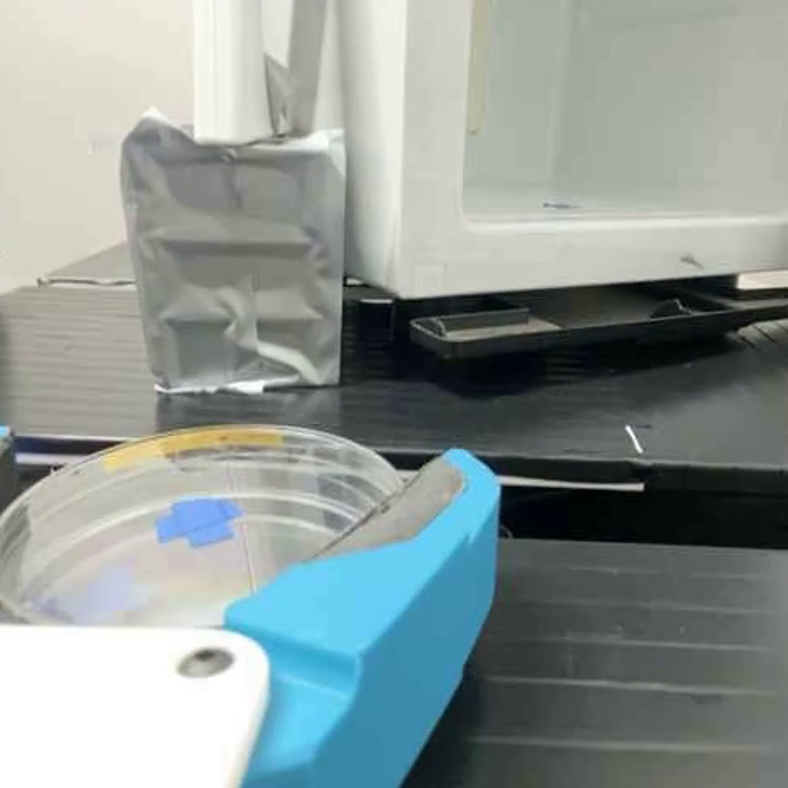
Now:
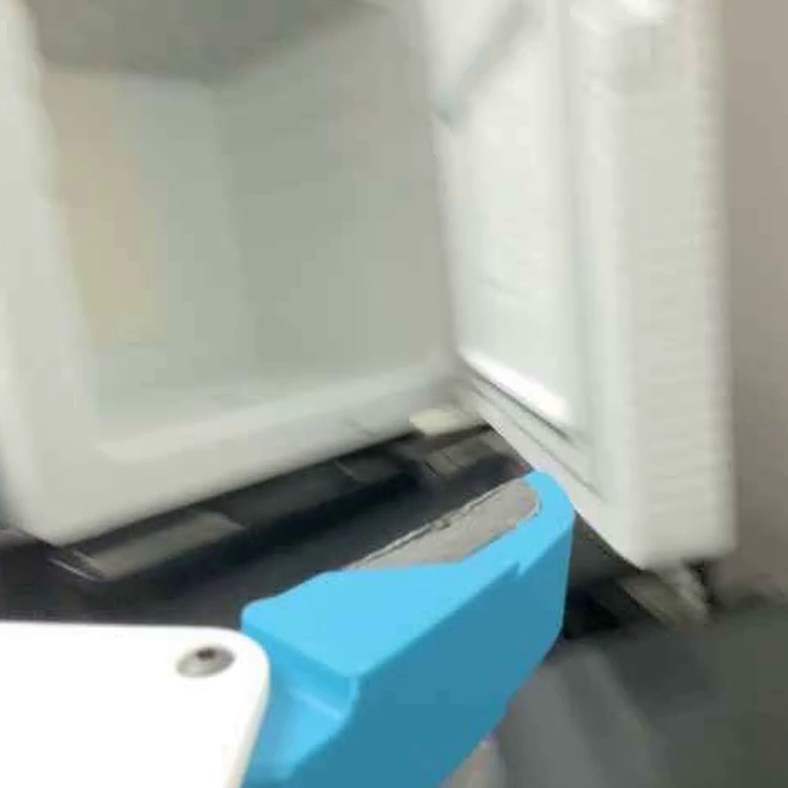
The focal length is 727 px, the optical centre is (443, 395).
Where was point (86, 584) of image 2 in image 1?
[438, 344]
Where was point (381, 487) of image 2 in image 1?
[711, 332]
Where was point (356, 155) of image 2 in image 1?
out of view
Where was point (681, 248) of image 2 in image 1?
out of view
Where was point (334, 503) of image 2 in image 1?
[665, 336]
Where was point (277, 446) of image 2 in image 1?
[612, 262]
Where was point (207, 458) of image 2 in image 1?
[548, 256]
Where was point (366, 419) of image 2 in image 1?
[703, 257]
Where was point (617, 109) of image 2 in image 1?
out of view
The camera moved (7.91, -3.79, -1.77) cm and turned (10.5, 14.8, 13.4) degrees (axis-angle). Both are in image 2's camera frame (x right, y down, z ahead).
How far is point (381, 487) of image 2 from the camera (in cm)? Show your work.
Match in image 1: (711, 332)
Lens distortion: small
Without the rotation = (711, 332) rotated by (-10.5, -14.8, -13.4) degrees = (507, 429)
Parallax in x = 507 - 381 = 126 px
Pixels from centre = 507 - 443 = 64 px
Depth = (focal length × move right - pixels from centre × move ahead) / parallax = (727 × 7.91 - 64 × (-1.77)) / 126 = (5750.57 - (-113.28)) / 126 = 5863.85 / 126 = 46.5 cm
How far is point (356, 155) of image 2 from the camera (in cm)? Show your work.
Match in image 1: out of view, so can't triangulate
Estimated depth ≈ 59.6 cm
